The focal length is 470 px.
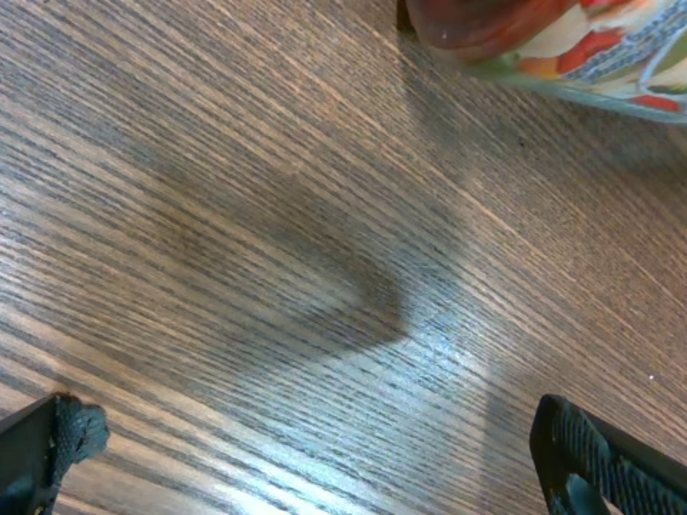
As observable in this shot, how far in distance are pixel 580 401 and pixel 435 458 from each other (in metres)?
0.05

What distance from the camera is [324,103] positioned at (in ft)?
0.32

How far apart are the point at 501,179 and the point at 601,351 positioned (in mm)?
66

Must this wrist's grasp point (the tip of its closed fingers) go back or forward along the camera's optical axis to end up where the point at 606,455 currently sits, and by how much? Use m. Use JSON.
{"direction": "back", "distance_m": 0.018}

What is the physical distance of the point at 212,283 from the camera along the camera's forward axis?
98mm

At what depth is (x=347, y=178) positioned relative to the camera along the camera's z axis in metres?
0.10

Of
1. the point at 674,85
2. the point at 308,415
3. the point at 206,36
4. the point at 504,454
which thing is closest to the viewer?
the point at 674,85

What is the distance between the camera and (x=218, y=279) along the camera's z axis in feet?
0.32

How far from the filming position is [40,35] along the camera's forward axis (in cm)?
7.7

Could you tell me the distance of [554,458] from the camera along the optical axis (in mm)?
91

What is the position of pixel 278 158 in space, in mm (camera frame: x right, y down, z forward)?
(-14, -21, 97)

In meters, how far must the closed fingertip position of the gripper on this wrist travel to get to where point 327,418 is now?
0.02

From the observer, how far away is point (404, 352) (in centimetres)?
12.0

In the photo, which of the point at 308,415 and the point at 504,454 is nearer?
the point at 308,415

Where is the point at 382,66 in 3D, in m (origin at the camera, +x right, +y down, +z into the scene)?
(0.008, -0.041, 0.100)

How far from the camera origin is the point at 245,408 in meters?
0.11

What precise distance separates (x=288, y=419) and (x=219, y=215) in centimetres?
5.3

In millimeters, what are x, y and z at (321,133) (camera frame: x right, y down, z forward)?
(-5, -26, 99)

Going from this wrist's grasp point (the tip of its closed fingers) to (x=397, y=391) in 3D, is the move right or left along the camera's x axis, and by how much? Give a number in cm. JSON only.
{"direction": "right", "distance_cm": 2.3}

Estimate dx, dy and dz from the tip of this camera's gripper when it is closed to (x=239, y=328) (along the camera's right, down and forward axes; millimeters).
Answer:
(-14, -18, 8)

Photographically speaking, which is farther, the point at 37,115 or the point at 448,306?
the point at 448,306

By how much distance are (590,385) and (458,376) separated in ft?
0.15

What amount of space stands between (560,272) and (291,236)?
0.249 ft

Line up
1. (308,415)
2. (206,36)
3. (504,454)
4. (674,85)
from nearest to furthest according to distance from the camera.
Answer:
(674,85) < (206,36) < (308,415) < (504,454)

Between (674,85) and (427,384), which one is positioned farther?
(427,384)

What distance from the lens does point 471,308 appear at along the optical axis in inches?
4.86

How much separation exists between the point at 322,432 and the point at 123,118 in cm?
8.6
